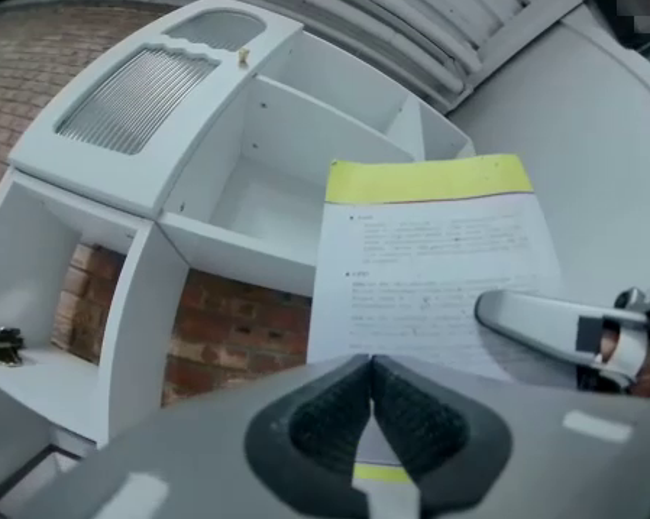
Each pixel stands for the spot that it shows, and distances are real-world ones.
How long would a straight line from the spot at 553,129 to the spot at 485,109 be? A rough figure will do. Approx. 0.54 m
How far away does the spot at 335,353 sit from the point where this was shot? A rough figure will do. Approx. 0.15 m
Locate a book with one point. 432,266
